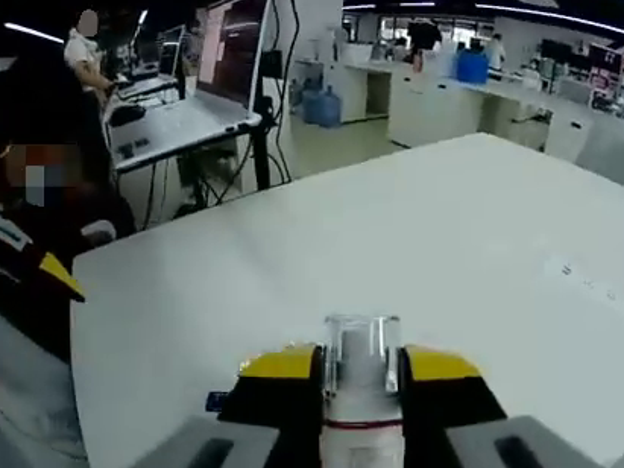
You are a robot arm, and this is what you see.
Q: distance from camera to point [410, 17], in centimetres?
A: About 447.0 cm.
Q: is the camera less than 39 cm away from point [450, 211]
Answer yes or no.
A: No.
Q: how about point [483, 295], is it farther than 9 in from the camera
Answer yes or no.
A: Yes.
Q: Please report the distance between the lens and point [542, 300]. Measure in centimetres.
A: About 31.4 cm.
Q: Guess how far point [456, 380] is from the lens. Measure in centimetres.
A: About 7.8 cm.
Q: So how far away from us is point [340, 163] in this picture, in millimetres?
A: About 2571 mm.
